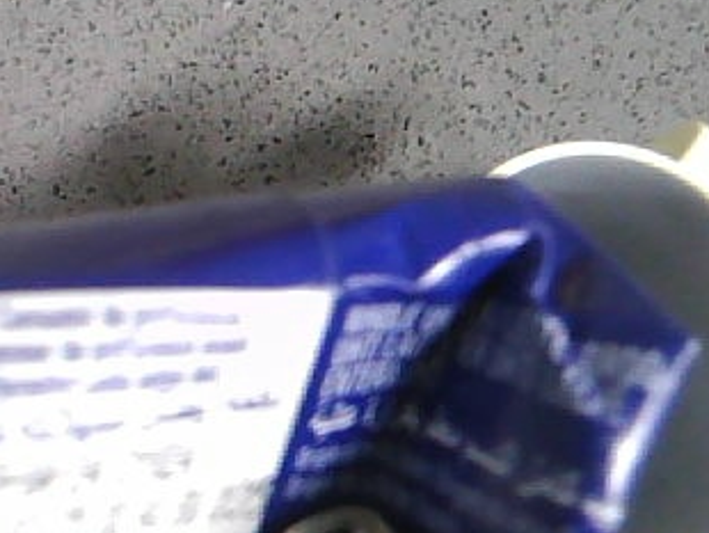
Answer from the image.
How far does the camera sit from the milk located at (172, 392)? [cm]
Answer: 6.8 cm
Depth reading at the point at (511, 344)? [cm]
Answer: 7.7 cm
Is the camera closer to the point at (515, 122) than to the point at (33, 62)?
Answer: No
